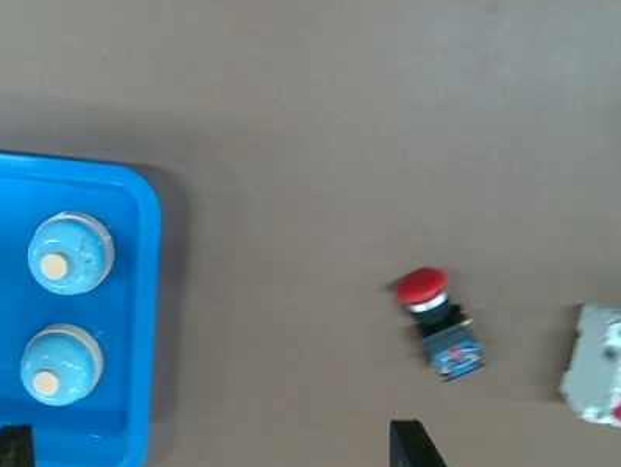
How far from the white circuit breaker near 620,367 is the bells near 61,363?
distance from the bells near 61,363 to the white circuit breaker near 620,367 is roughly 39.8 centimetres
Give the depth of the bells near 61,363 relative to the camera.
The bells near 61,363 lies at roughly 45.2 centimetres from the camera.
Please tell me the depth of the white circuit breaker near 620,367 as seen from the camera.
The estimated depth of the white circuit breaker near 620,367 from the camera is 42.4 centimetres.
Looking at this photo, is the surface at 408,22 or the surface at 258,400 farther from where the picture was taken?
Between the surface at 408,22 and the surface at 258,400, the one lying at greater depth is the surface at 258,400.
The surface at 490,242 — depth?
The estimated depth of the surface at 490,242 from the camera is 46.9 centimetres.
